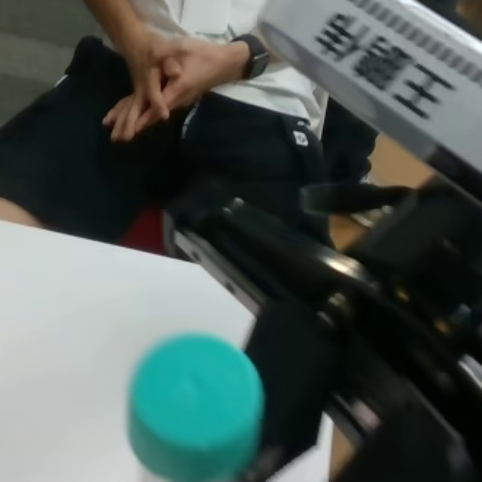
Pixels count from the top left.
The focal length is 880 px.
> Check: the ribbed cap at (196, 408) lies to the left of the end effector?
yep
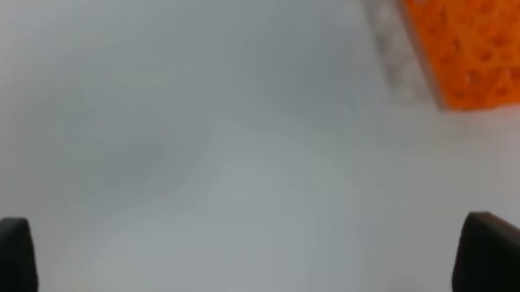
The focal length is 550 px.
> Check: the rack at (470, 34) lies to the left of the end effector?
nope
